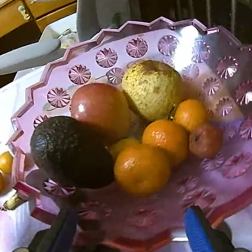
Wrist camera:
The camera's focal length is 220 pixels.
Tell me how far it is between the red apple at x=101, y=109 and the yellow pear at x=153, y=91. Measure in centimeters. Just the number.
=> 5.3
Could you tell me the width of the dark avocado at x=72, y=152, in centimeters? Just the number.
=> 5.3
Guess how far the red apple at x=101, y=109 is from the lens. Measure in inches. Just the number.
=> 8.0
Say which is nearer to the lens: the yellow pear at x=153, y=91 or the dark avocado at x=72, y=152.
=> dark avocado
